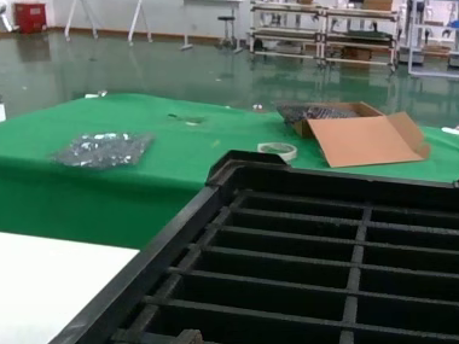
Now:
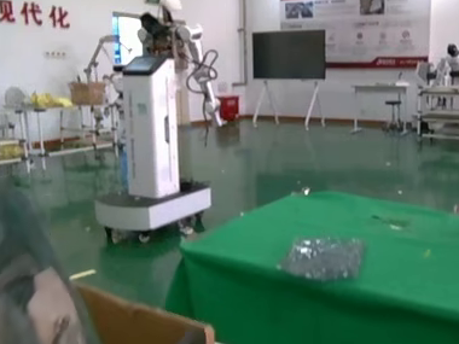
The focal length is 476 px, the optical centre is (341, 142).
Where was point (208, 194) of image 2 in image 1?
[1, 111]
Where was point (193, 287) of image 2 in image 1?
out of view
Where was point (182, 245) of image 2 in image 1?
out of view
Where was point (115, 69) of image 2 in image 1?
out of view
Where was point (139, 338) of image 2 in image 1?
out of view
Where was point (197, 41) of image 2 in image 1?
out of view
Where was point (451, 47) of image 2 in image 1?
out of view
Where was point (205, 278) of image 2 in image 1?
out of view
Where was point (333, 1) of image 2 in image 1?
out of view
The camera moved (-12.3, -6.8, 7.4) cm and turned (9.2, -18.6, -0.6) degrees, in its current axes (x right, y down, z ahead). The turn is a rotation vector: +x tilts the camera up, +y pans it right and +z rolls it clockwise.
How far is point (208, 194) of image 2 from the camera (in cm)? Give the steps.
Match in image 1: (1, 111)
Lens distortion: too large to triangulate
Depth by eye: about 327.5 cm
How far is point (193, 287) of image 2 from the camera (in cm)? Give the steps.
Match in image 1: out of view, so can't triangulate
Depth by eye: about 109.2 cm
